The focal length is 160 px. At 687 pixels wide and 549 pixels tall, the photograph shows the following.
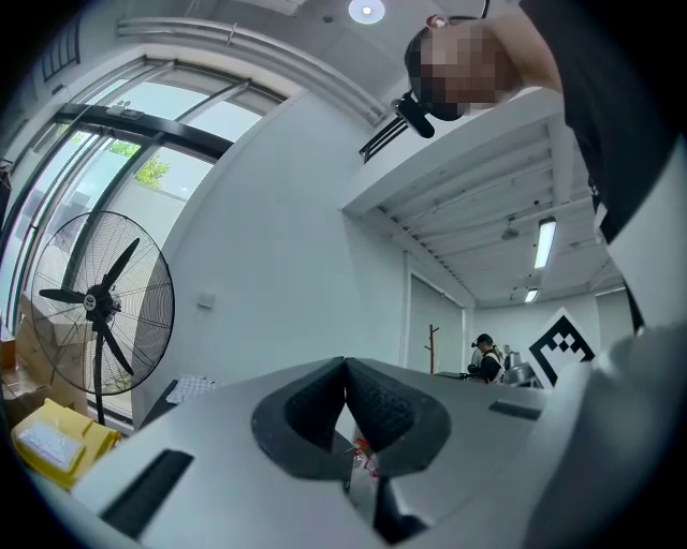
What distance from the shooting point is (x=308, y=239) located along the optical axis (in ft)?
5.09

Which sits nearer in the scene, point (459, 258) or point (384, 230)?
point (384, 230)

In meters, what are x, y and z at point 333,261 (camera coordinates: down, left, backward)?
(-0.138, 0.116, -1.683)

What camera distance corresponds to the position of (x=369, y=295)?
1.91m

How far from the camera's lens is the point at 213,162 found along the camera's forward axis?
1414 mm

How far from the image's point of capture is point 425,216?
2.11m

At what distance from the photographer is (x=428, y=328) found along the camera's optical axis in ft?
9.23

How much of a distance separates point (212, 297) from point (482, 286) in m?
5.80

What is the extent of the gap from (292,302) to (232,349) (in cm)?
59.9

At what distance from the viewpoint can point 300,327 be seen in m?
1.34

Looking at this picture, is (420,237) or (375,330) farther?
(420,237)

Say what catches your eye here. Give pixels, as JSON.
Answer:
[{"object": "standing fan", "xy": [102, 306]}]

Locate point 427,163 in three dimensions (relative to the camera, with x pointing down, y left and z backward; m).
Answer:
(-0.908, -0.681, -1.086)

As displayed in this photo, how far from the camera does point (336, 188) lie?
6.300 feet

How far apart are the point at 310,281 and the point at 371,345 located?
1.04 m

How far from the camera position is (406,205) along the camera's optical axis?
6.651 ft

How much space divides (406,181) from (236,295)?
1715 millimetres

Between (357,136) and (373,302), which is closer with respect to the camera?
(373,302)
